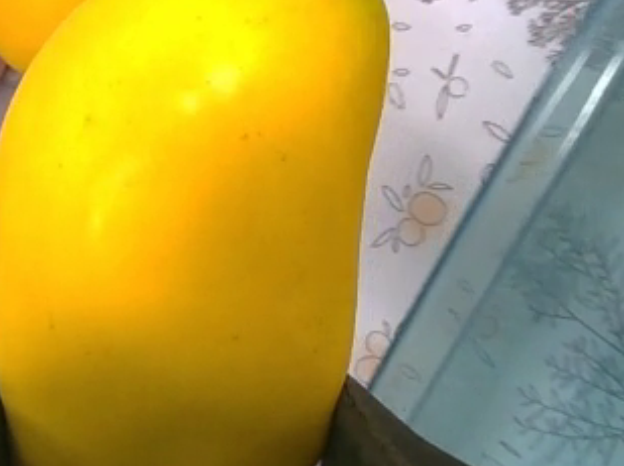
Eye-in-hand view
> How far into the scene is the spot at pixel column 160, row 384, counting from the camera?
11.0 cm
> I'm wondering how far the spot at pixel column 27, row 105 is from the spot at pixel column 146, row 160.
2.2 cm
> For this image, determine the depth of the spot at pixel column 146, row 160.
10.1 cm
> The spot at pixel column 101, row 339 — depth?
10.7 cm
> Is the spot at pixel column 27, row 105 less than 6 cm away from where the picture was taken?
no
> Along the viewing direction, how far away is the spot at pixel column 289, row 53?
10.2 cm
